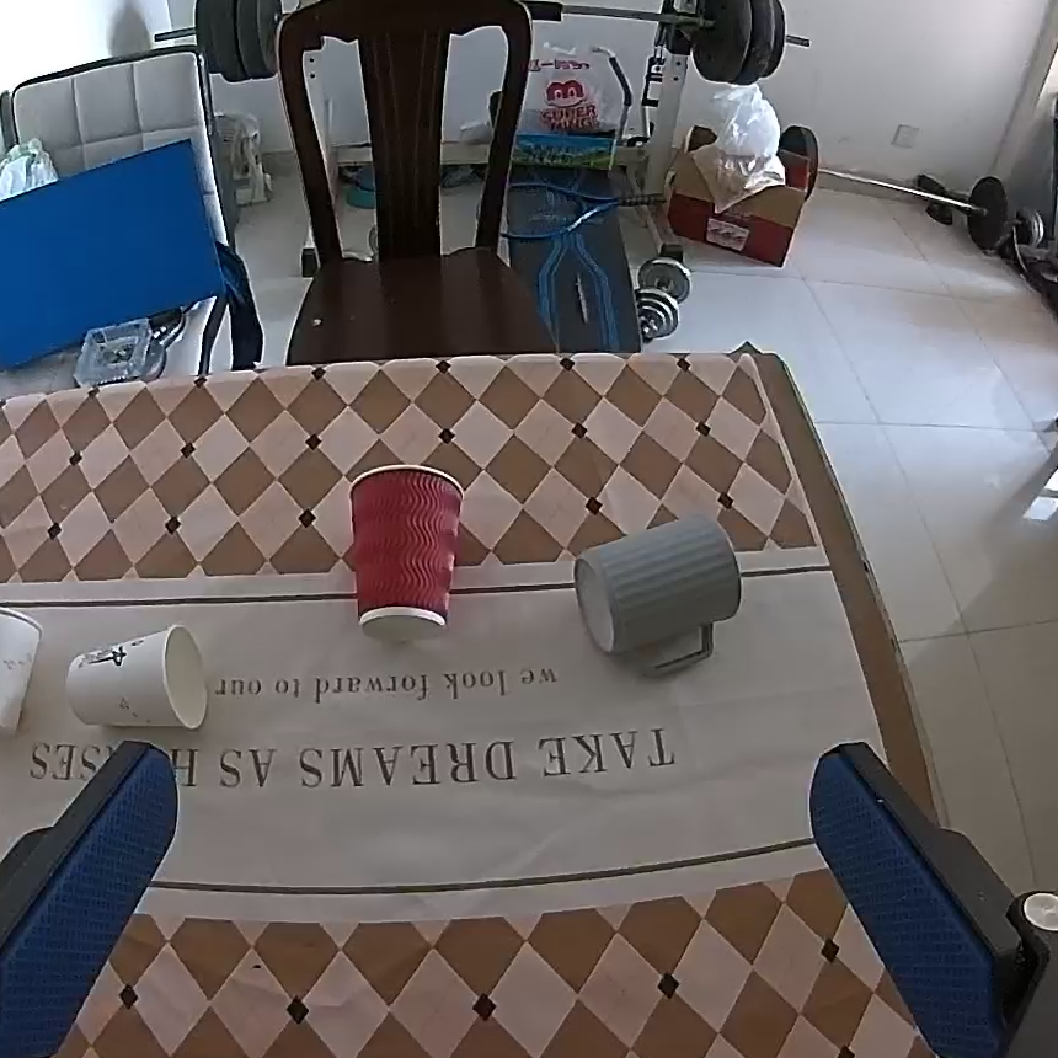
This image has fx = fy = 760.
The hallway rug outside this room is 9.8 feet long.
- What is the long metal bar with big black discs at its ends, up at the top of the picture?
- It is a barbell loaded with weight plates.
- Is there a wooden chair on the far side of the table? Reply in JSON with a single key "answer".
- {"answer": "yes"}
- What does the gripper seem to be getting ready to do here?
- It seems to be getting ready to pick up or arrange the cups on the table.
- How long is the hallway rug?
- 9.8 feet
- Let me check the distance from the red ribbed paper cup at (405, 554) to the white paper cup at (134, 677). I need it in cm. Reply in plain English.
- Somewhere around 21.1 cm.
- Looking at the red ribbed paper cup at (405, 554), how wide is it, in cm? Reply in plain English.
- 7.9 cm, roughly.
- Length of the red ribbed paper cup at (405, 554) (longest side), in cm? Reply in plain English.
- Probably 12.5 cm.
